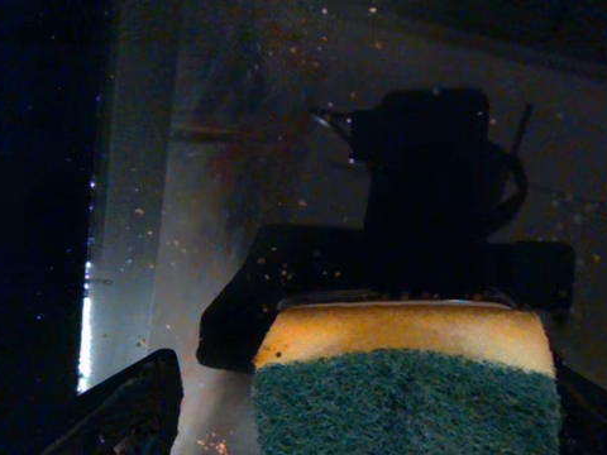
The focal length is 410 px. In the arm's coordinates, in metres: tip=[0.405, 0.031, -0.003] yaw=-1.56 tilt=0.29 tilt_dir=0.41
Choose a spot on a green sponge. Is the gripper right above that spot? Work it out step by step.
Green sponge: pixel (386, 400)
Going straight down, the gripper lands at: (346, 373)
Offset right in the picture ≈ 0.010 m
Offset up in the picture ≈ 0.010 m, after correcting for the viewing angle (in raw pixels, the point is below the landing spot)
Picture right, in the arm's axes = (cos(yaw), sin(yaw)) = (cos(-1.56), sin(-1.56)) = (0.011, -1.000)
Picture up, in the arm's axes = (-sin(yaw), cos(yaw)) = (1.000, 0.011)
Move = offset right * picture right + offset up * picture up = 0.010 * (0.011, -1.000) + 0.010 * (1.000, 0.011) = (0.010, -0.010) m
New position = tip + move = (0.405, 0.031) + (0.010, -0.010) = (0.415, 0.021) m
Length of the move = sqrt(0.010^2 + (-0.010)^2) = 0.014 m
Lined up (within 0.02 m)? 0.014 < 0.02, so yes
